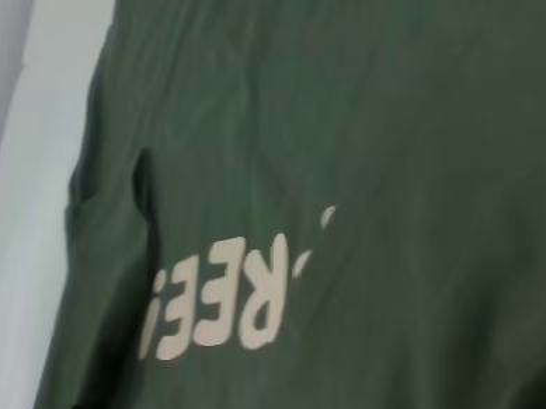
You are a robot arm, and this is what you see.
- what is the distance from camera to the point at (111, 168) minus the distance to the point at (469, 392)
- 34.2 cm
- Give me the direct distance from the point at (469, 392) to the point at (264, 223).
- 16.2 cm
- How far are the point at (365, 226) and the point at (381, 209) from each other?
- 1.0 cm
